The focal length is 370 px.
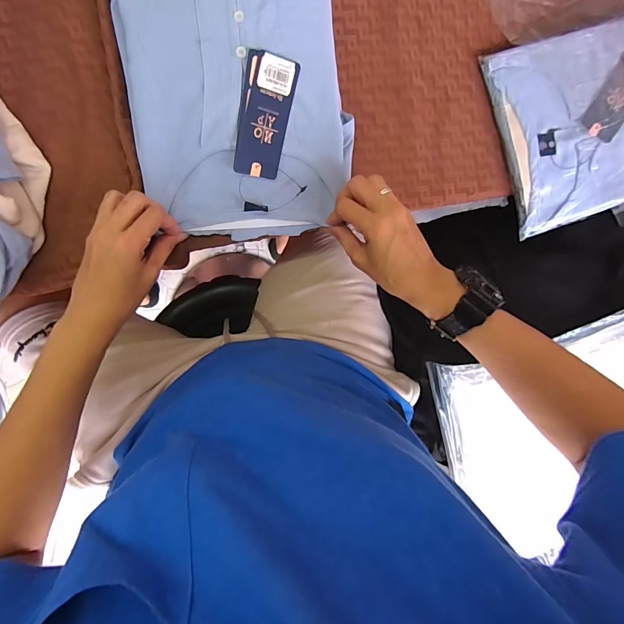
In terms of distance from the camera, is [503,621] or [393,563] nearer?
[503,621]

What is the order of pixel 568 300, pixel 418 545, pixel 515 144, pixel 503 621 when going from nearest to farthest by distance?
pixel 503 621, pixel 418 545, pixel 515 144, pixel 568 300

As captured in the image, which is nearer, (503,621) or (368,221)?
(503,621)

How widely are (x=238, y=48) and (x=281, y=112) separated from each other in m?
0.073

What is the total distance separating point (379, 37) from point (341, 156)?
15.2 centimetres

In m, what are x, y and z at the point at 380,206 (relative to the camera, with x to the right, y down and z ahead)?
(0.063, -0.103, 0.350)

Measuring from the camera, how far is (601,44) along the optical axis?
42.7 centimetres

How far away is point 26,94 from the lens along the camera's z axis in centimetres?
31.8

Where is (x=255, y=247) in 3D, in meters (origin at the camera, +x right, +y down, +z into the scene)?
(-0.164, -0.189, 1.018)

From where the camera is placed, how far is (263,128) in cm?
35.1

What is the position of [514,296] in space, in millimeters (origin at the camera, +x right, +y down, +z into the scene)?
(248, -25, 493)

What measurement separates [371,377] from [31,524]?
38.0cm

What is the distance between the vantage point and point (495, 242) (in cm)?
51.9

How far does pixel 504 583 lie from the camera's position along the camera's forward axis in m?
0.196

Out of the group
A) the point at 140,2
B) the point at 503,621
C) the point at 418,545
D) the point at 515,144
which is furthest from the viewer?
the point at 515,144

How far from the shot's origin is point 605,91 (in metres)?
0.435

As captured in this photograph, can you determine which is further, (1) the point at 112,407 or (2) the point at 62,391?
(1) the point at 112,407

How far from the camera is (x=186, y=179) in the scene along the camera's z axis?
1.147ft

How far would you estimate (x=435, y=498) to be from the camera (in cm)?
23.4

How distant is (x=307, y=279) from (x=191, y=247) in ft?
0.601

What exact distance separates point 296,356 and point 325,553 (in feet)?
0.744

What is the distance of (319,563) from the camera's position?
22.6 cm

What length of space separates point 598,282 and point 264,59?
0.482m
